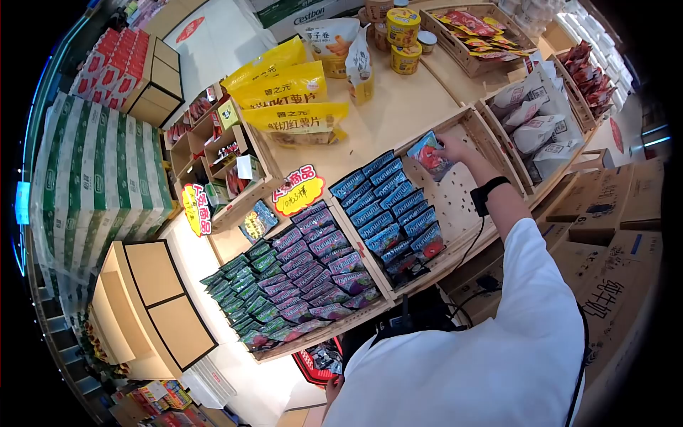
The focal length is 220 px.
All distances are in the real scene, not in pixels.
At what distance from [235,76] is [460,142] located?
754 mm

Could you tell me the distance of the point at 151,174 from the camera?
46.76 inches

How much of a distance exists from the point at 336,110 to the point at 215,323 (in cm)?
184.5

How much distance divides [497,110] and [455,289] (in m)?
0.721

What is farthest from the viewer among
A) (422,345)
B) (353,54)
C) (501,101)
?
(501,101)

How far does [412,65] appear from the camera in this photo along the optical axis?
66.6 centimetres

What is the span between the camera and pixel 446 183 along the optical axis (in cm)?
69.9

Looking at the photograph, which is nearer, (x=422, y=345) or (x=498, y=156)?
(x=422, y=345)

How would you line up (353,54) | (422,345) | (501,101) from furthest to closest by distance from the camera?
(501,101) > (353,54) > (422,345)

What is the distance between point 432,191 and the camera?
0.710m

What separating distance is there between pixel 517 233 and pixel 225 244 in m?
0.936

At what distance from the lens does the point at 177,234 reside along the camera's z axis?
4.859 ft

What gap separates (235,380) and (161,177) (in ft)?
6.361

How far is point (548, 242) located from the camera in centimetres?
52.8

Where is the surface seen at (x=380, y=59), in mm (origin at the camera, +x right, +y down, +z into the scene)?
(145, -628, 732)

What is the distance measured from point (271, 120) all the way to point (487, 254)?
93.1 centimetres

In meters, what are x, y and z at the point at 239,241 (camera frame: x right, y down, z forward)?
(-0.415, 0.116, 0.781)

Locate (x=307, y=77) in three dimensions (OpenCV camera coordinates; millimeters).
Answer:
(-112, -394, 546)

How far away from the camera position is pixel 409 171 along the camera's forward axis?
71.8 cm

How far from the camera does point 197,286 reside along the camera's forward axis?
144.6cm

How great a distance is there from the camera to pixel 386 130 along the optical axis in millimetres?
749

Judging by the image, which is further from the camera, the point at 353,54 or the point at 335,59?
the point at 335,59
